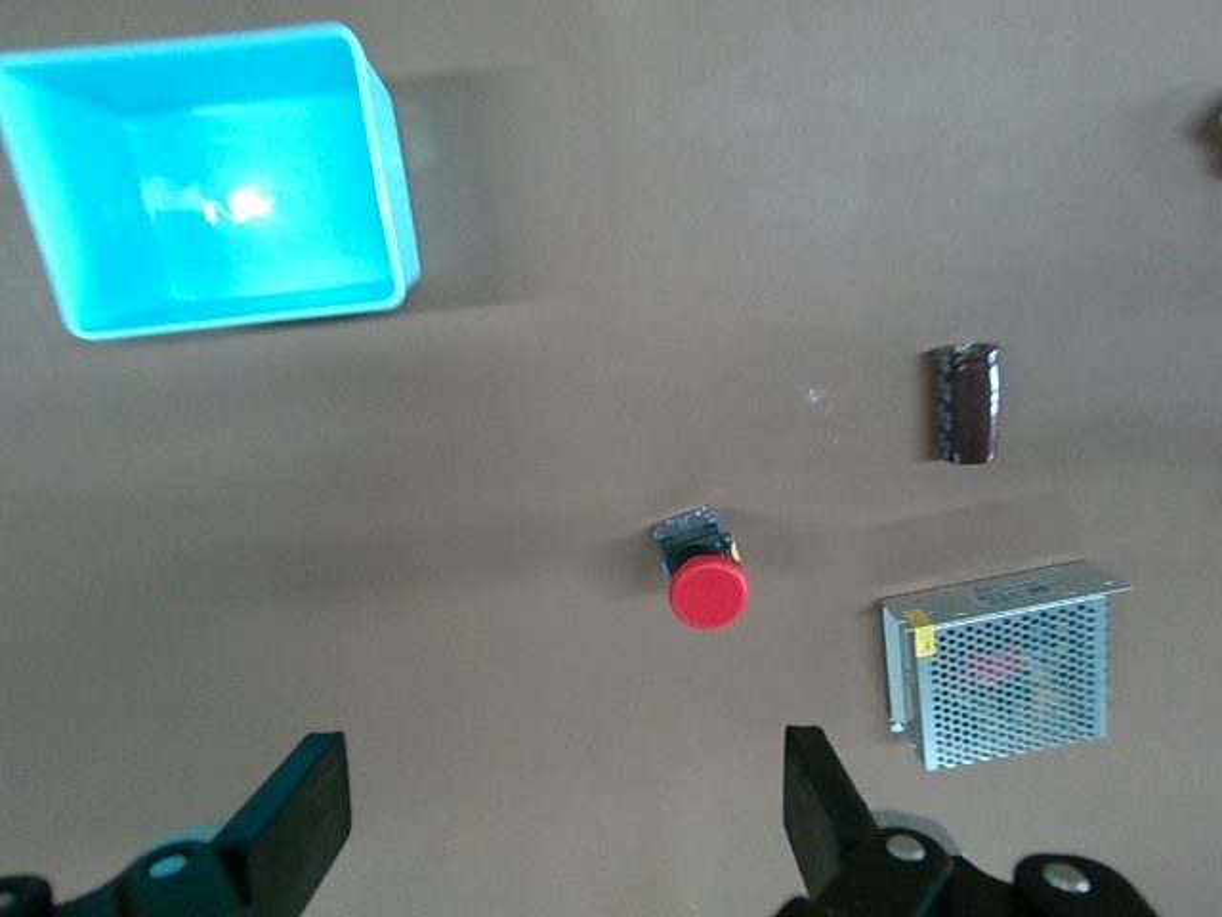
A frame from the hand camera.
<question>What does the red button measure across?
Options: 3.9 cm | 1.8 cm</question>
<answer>3.9 cm</answer>
